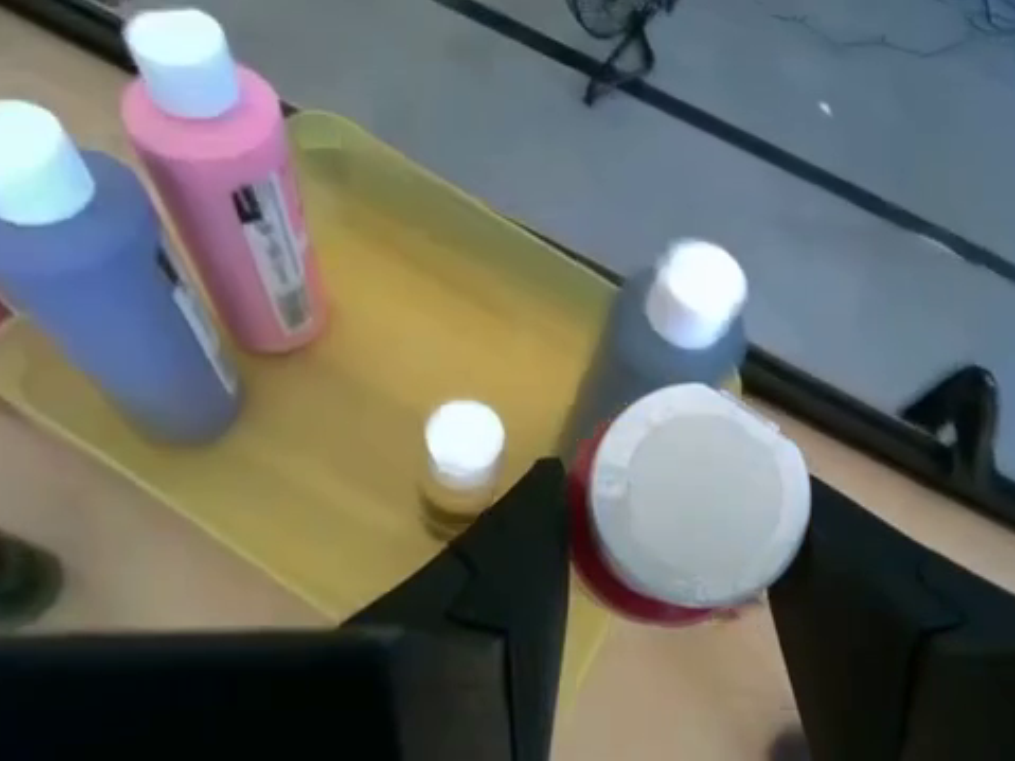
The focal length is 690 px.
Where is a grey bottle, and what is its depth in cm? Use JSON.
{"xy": [662, 346], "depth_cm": 22.4}
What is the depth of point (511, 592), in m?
0.066
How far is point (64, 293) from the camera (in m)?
0.208
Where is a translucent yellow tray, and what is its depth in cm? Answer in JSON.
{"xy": [367, 456], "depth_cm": 33.0}
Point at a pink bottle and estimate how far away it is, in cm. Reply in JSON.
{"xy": [219, 200], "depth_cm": 24.5}
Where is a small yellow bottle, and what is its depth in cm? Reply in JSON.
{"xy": [463, 469], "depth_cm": 23.6}
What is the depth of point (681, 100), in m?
1.770
